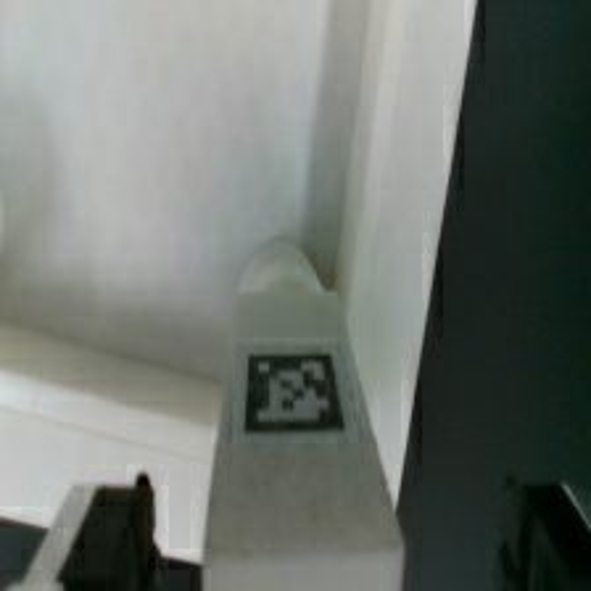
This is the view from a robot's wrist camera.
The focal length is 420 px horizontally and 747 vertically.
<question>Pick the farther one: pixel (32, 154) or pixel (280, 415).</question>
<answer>Pixel (32, 154)</answer>
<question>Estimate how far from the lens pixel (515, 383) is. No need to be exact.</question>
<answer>0.18 meters</answer>
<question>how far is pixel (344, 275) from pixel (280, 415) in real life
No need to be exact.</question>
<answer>0.06 meters</answer>
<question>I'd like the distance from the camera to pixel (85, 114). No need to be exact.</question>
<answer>0.14 meters</answer>
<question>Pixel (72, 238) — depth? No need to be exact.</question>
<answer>0.15 meters</answer>
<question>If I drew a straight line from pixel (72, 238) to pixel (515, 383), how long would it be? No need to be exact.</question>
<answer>0.18 meters</answer>
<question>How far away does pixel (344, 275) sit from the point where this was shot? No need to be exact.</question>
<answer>0.14 meters</answer>
